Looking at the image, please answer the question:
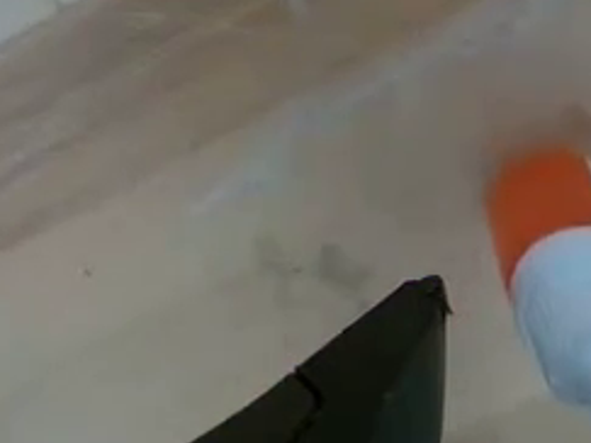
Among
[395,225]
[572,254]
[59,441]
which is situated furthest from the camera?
[59,441]

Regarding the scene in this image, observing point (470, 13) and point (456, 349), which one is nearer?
point (470, 13)

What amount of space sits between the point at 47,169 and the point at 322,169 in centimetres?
3.9

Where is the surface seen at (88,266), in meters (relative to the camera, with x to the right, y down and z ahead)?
(-0.030, 0.007, 0.132)

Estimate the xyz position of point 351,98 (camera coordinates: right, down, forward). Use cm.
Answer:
(0.8, -1.8, 11.3)

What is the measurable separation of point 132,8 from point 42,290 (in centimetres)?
4.9

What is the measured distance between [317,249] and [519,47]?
44 millimetres

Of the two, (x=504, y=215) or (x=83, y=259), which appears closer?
(x=504, y=215)

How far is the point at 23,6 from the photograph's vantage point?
11.3 centimetres

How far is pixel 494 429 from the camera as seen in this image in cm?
14.0

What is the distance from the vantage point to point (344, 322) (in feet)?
0.432

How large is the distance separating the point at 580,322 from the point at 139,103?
0.068 meters

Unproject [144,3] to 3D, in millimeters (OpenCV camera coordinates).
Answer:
(-19, -29, 110)

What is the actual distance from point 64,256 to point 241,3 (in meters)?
0.050

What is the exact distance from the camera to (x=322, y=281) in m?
0.128

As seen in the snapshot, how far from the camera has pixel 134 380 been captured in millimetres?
143

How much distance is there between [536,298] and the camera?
9.6 centimetres

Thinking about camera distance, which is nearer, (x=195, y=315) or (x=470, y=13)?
(x=470, y=13)

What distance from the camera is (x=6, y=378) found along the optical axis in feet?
0.475

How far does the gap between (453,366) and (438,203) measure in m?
0.031

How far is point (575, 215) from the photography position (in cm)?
9.9

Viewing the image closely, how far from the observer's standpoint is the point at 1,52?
0.117 metres

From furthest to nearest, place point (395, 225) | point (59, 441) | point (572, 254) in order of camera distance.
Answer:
point (59, 441) > point (395, 225) > point (572, 254)
